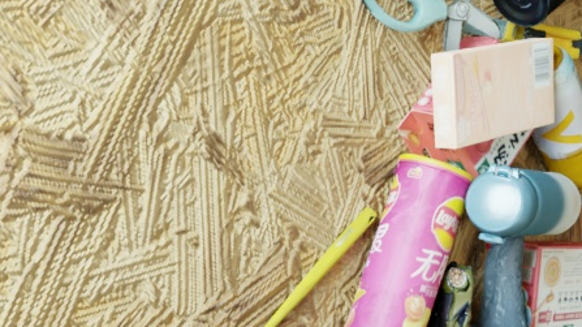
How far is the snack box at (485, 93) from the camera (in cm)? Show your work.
Opposite edges: (432, 93), (554, 93)
Actual span across the line of sight ≈ 11.1 cm
Span in the image = 554 - 432 = 122 px
Focal length ≈ 1190 px
Depth = focal length * actual span / span in the image = 1190 * 11.1 / 122 = 108.3 cm
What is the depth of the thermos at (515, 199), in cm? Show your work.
Opposite edges: (464, 208), (579, 192)
Actual span across the line of sight ≈ 10.9 cm
Span in the image = sqrt((579 - 464)^2 + (208 - 192)^2) = 116 px
Depth = focal length * actual span / span in the image = 1190 * 10.9 / 116 = 111.8 cm
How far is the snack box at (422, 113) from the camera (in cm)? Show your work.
Opposite edges: (471, 36), (471, 175)
Actual span across the line of sight ≈ 13.1 cm
Span in the image = 175 - 36 = 139 px
Depth = focal length * actual span / span in the image = 1190 * 13.1 / 139 = 112.2 cm
